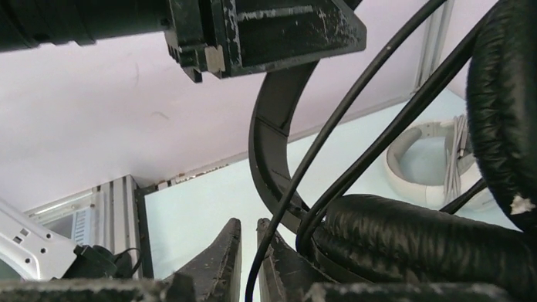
If the ear cup @ (395, 241) tows the earcup @ (509, 142) behind it, which way is the pair heading in the image, left or right?
Left.
With only rightward moves allowed in the camera's view, which of the ear cup @ (395, 241) or the earcup @ (509, 142) should be moved to close the gap between them?
The ear cup.
If a photographer sorted just the white headphones @ (431, 196) and the earcup @ (509, 142) into near and far layers, would the white headphones @ (431, 196) go in the foreground or the background?
The background.
Advising a photographer using on-camera flash on two matching objects: which risks being underexposed, the white headphones @ (431, 196) or the ear cup @ (395, 241)?
The white headphones.
